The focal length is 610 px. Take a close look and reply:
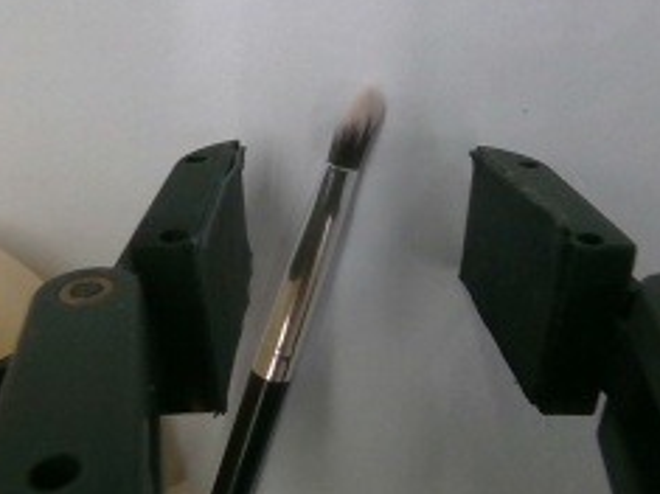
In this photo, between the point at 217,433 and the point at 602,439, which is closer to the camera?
the point at 602,439

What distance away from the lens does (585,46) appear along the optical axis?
101 mm

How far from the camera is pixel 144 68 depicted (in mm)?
110

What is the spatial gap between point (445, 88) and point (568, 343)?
5.0 centimetres

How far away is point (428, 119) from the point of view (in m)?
0.106

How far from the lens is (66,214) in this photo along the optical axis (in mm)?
116

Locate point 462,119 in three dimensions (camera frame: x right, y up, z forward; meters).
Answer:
(0.023, 0.022, 0.105)

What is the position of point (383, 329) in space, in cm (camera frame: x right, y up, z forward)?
(1.0, -1.5, 11.3)

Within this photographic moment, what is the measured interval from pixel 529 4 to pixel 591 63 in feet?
0.046

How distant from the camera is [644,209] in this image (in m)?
0.105

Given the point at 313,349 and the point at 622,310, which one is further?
the point at 313,349

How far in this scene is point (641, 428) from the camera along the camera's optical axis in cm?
6.6

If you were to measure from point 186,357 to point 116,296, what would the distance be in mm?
13

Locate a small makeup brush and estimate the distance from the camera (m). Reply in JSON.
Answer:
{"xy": [296, 324], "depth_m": 0.114}

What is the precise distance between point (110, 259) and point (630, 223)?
9.5 cm

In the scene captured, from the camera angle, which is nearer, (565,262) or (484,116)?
(565,262)

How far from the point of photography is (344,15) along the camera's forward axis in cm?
10.4

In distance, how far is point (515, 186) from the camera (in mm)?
83
